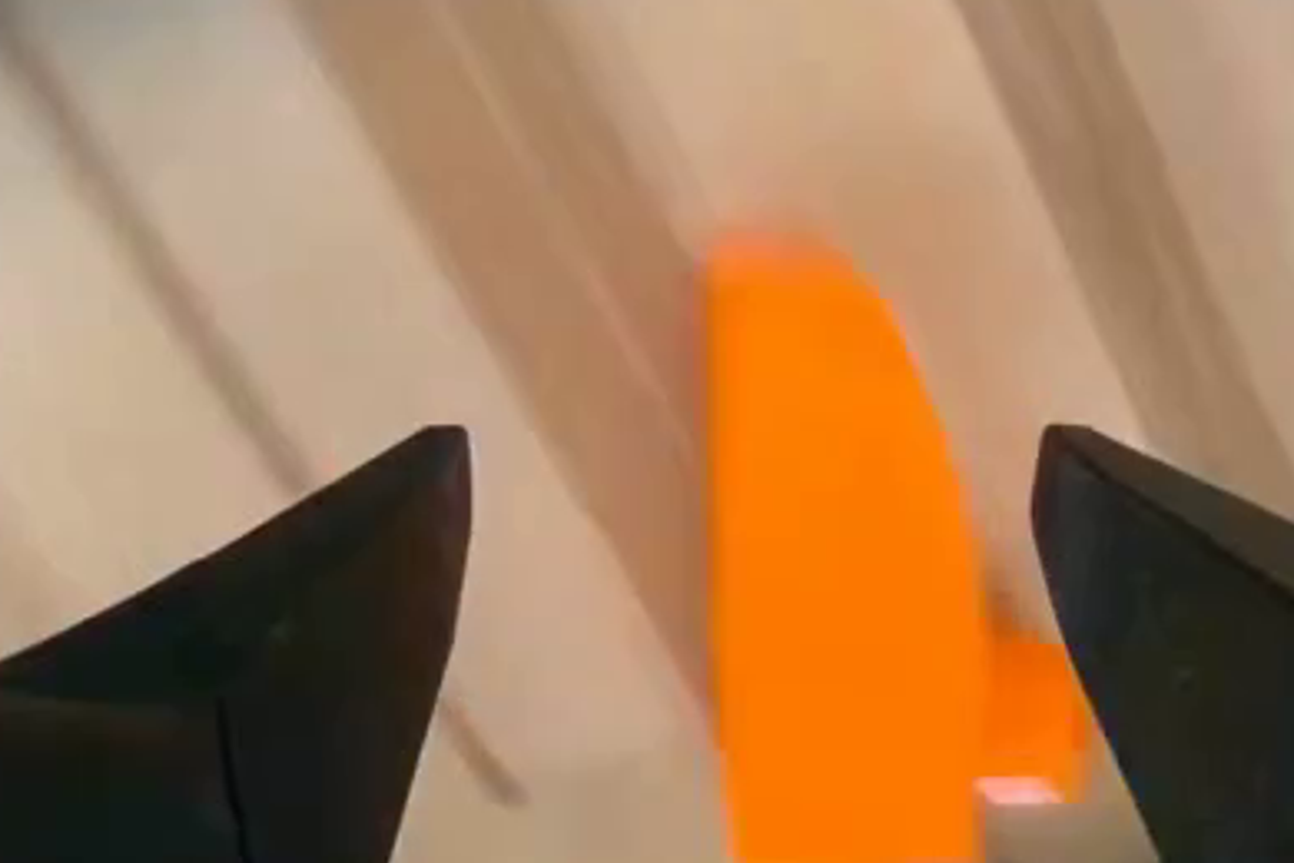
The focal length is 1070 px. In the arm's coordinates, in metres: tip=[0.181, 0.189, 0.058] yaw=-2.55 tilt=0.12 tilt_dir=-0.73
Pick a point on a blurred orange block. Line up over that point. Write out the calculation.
Blurred orange block: pixel (841, 555)
Spot straight below the gripper: (734, 323)
Offset right in the picture: about 0.018 m
Offset up in the picture: about -0.036 m
Picture right, in the arm's axes = (cos(yaw), sin(yaw)) = (cos(-2.55), sin(-2.55)) = (-0.830, -0.558)
Picture up, in the arm's axes = (-sin(yaw), cos(yaw)) = (0.558, -0.830)
Move = offset right * picture right + offset up * picture up = 0.018 * (-0.830, -0.558) + (-0.036) * (0.558, -0.830) = (-0.035, 0.020) m
Target = tip + move = (0.181, 0.189) + (-0.035, 0.020) = (0.146, 0.209) m
Length of the move = sqrt((-0.035)^2 + 0.020^2) = 0.040 m
Lined up before moving (within 0.02 m)? 0.040 >= 0.02, so no
